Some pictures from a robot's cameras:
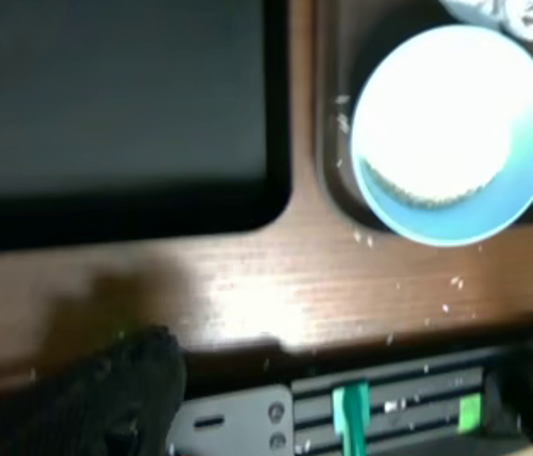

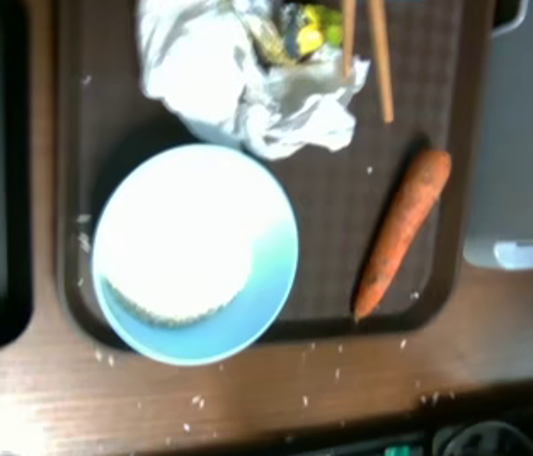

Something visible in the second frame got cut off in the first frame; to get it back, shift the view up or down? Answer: Up.
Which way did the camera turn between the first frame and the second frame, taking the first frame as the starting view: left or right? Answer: Right.
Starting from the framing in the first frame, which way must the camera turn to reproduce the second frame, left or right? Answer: Right.
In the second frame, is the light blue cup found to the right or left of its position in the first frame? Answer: Left.
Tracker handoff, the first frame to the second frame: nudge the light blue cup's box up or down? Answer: Down.
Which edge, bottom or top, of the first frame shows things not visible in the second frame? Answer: Bottom.
